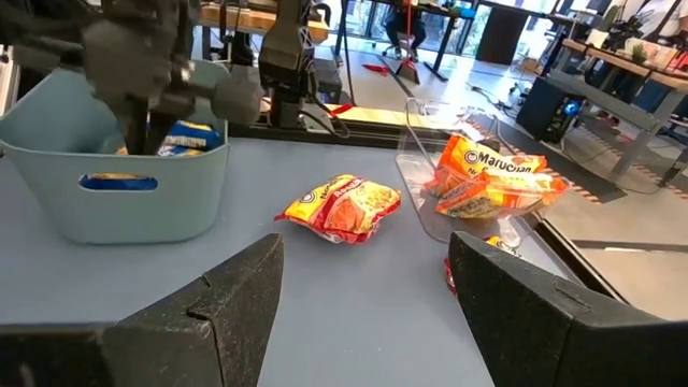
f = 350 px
> How should I move, left or right, to get my gripper in line with the orange Maruchan packet @ (340, 210)?
Left.
> Along the gripper's pointing direction, how far is the fingertip plane from the orange Maruchan packet @ (340, 210)?
0.262m.
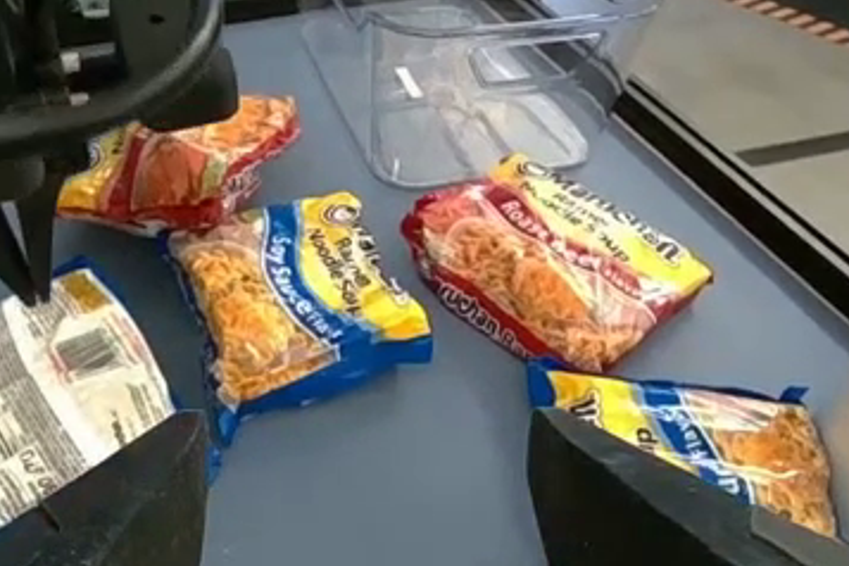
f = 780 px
> How should I move, left or right, to get my gripper in line with the yellow-and-blue packet @ (315, 322)?
Left.
> Along the gripper's pointing direction, how far is the fingertip plane from the yellow-and-blue packet @ (315, 322)?
0.226m.
